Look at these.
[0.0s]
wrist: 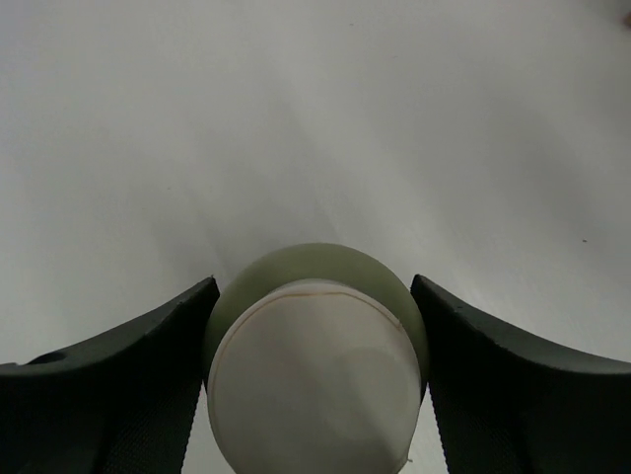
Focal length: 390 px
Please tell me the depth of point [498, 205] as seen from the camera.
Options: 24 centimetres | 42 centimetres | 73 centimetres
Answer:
24 centimetres
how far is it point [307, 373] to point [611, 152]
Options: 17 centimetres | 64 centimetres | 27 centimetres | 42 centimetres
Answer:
27 centimetres
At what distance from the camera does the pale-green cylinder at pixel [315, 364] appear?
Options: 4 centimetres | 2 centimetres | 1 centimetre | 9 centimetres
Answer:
9 centimetres
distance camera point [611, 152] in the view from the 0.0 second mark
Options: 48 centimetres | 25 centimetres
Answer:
25 centimetres
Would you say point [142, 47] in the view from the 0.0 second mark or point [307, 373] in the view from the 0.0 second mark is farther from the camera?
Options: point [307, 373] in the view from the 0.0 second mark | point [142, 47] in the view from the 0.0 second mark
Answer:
point [142, 47] in the view from the 0.0 second mark
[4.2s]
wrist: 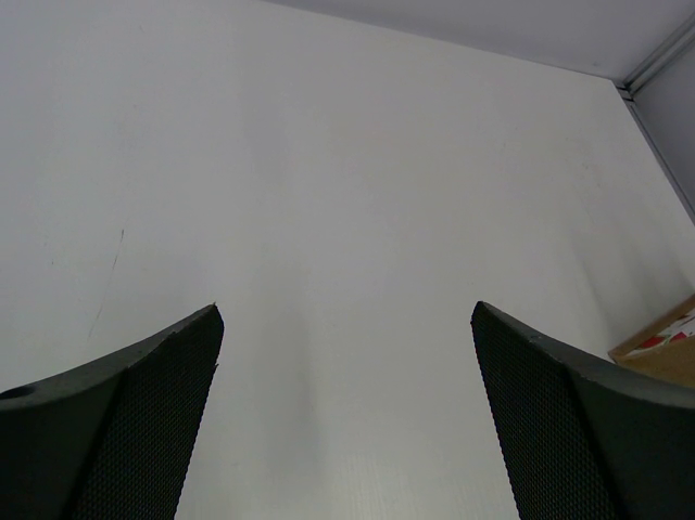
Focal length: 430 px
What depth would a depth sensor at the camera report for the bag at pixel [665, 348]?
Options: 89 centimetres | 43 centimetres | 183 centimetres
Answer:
43 centimetres
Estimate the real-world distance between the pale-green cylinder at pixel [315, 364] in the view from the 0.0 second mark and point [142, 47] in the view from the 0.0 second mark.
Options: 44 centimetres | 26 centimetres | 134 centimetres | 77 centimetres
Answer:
26 centimetres
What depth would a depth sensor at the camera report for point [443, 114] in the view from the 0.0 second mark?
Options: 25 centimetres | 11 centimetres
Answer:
25 centimetres
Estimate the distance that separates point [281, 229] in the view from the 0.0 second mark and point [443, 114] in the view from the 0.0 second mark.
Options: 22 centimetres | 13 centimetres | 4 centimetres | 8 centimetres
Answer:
13 centimetres
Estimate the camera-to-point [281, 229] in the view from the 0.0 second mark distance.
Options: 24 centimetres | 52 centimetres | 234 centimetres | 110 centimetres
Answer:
24 centimetres
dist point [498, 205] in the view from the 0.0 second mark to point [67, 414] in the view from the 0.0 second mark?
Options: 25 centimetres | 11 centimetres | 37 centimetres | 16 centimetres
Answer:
25 centimetres
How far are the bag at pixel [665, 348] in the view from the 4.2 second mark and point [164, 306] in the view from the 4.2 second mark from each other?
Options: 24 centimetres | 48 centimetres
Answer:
48 centimetres
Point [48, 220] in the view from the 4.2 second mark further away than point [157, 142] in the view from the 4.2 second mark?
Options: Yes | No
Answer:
No
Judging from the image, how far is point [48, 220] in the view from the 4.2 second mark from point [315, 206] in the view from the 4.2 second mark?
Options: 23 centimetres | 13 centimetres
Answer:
23 centimetres
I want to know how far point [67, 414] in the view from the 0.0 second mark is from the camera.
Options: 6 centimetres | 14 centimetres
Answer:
6 centimetres
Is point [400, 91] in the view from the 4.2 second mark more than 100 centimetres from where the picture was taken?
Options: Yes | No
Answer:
No
